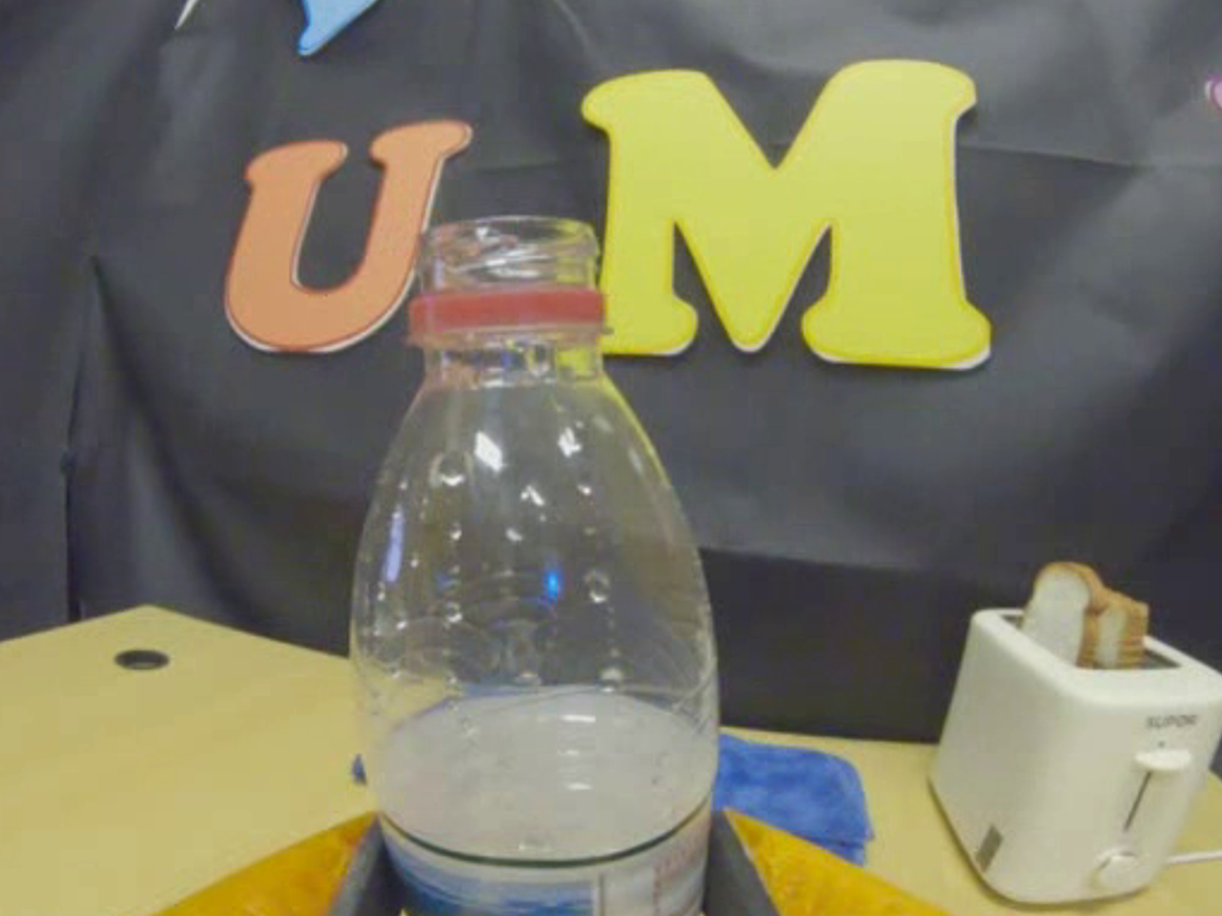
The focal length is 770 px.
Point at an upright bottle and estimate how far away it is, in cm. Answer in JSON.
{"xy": [536, 682], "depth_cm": 10.3}
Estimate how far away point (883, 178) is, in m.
0.576
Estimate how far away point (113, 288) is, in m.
1.016
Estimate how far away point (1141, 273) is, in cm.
46.6
